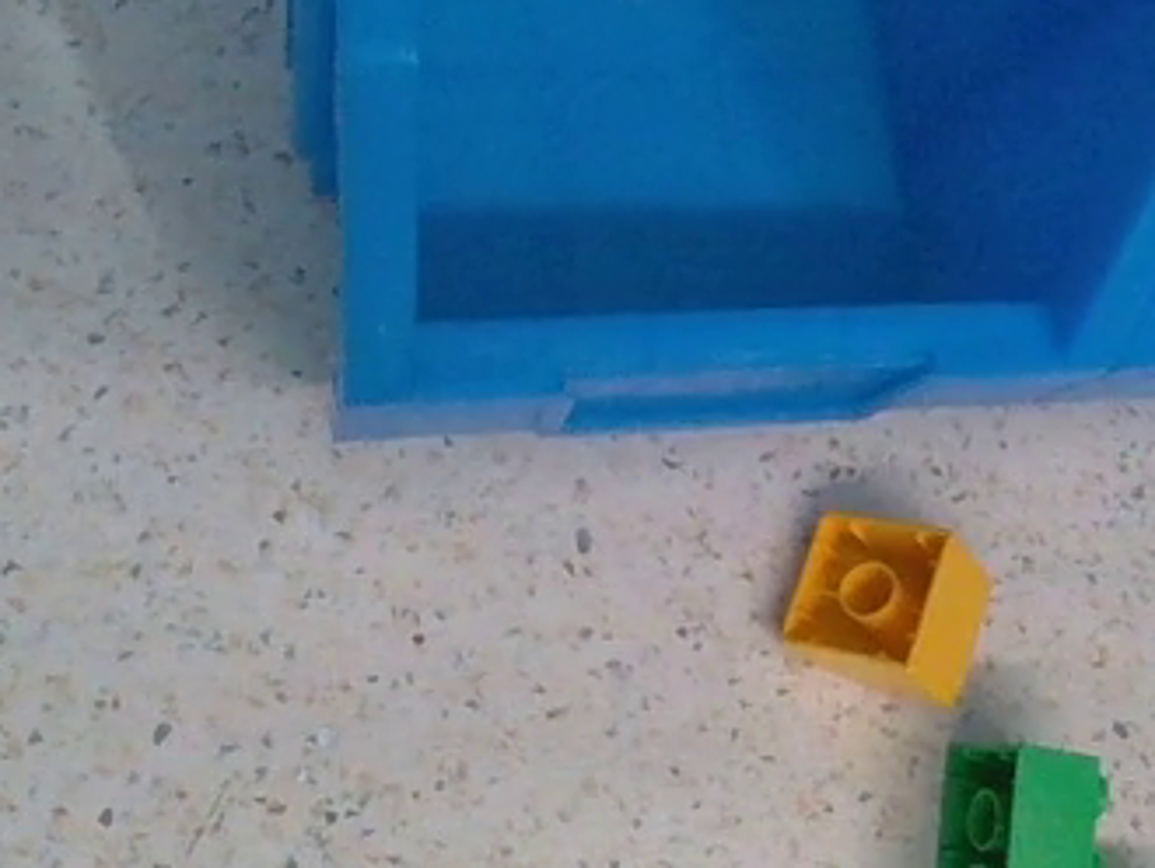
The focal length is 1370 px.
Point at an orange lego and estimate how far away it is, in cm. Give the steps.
Pixel: (890, 600)
Edges: (802, 572), (978, 631)
Apparent size = √((978 - 802)² + (631 - 572)²) = 186 px
Actual size ≈ 4.0 cm
Depth = focal length × actual size / apparent size = 1370 × 4.0 / 186 = 29.5 cm
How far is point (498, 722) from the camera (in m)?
0.286
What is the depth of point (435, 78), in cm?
30.4
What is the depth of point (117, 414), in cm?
27.8
